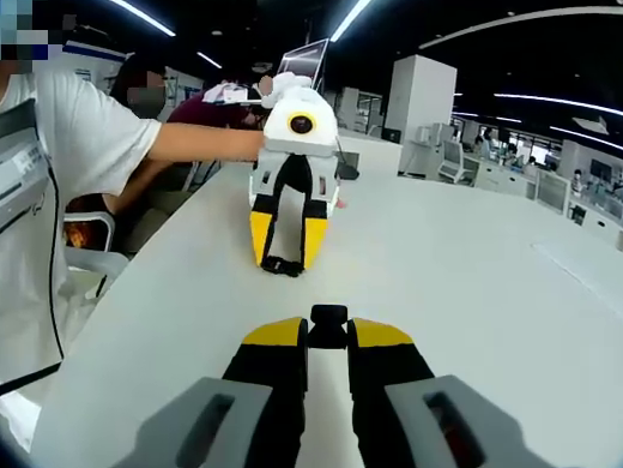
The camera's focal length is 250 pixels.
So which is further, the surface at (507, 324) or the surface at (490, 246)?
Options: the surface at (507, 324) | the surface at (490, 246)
the surface at (490, 246)
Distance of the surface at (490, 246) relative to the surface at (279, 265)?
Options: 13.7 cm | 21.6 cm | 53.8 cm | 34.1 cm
34.1 cm
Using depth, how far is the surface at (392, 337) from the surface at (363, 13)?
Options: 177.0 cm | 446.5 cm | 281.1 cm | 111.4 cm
446.5 cm
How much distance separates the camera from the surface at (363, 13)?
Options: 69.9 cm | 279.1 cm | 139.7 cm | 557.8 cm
279.1 cm
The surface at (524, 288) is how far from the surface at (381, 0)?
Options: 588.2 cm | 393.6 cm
393.6 cm
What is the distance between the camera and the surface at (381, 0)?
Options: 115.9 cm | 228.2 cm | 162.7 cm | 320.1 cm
228.2 cm
